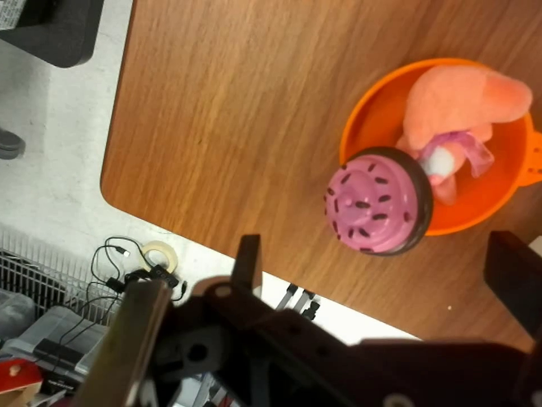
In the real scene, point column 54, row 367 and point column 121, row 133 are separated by 43.0 in, point to point.
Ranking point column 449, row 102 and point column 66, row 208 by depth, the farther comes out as point column 66, row 208.
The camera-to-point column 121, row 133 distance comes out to 10.2 in.
